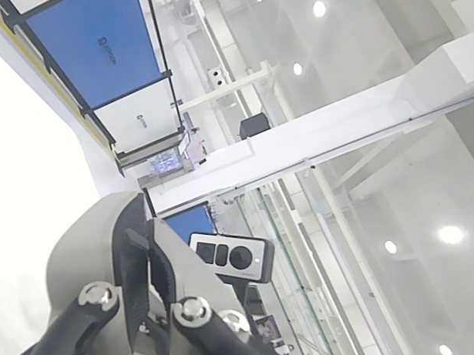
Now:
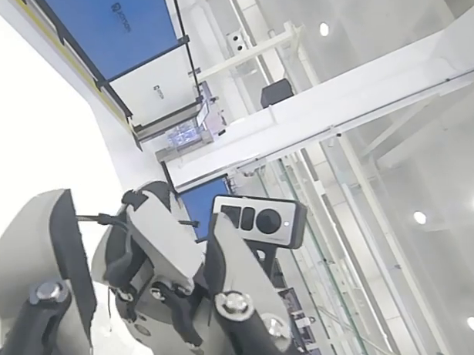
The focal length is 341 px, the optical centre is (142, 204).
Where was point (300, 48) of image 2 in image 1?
[275, 85]
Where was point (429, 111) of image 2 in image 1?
[395, 146]
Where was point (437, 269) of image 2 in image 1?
[408, 297]
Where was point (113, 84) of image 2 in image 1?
[98, 112]
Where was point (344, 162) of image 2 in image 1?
[318, 192]
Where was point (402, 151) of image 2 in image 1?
[372, 183]
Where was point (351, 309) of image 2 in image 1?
[328, 337]
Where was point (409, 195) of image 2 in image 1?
[380, 226]
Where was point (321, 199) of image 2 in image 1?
[297, 227]
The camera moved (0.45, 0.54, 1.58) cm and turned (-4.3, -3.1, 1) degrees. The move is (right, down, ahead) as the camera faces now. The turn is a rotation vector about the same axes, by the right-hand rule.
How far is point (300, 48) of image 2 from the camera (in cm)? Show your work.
Same point in image 1: (275, 85)
Lens distortion: small
Corrected for the turn = (275, 85) rotated by (4.3, 3.1, -1) degrees = (299, 50)
Disparity in y = 50 - 48 = 2 px, too small to triangulate
Depth by eye ≈ 438.4 cm
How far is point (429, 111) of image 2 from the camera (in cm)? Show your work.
Same point in image 1: (395, 146)
Lens distortion: small
Corrected for the turn = (395, 146) rotated by (4.3, 3.1, -1) degrees = (428, 111)
Disparity in x = 428 - 429 = -1 px, too small to triangulate
Depth by eye ≈ 337.6 cm
